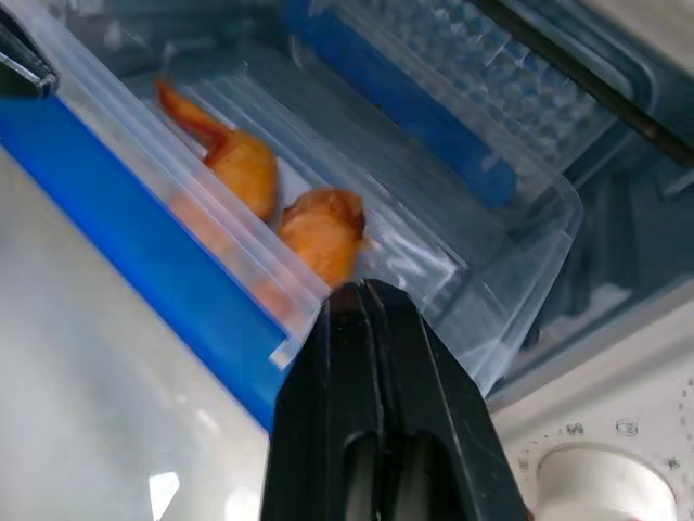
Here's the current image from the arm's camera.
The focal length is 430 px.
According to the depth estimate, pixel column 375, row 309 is 76 mm from the camera.
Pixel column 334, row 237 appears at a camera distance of 209 mm.
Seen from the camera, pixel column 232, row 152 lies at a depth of 227 mm.
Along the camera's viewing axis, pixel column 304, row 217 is 213 mm out.
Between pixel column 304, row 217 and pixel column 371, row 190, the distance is 90 mm.
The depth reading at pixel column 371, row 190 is 290 mm.
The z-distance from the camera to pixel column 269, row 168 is 237 mm.
